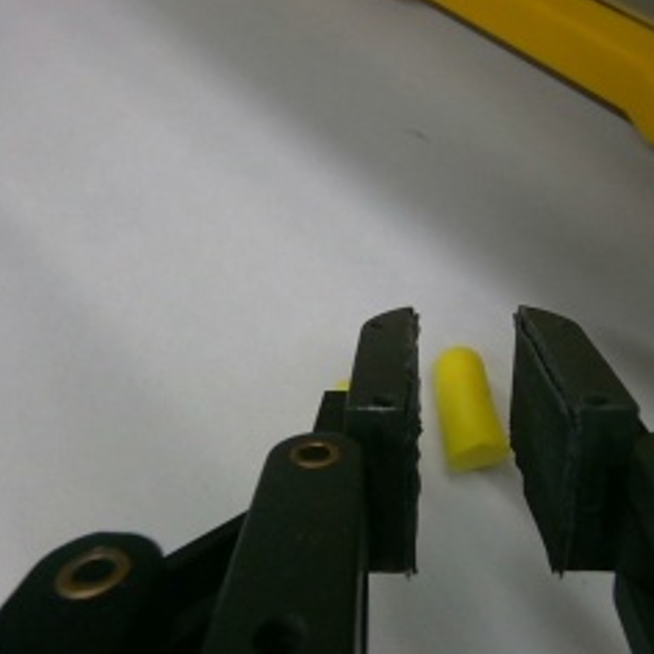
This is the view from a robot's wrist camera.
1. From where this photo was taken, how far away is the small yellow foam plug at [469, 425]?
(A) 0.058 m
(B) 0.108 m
B
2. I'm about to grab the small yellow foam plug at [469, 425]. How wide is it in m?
0.011 m
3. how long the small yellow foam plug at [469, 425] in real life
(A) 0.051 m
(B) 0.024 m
B
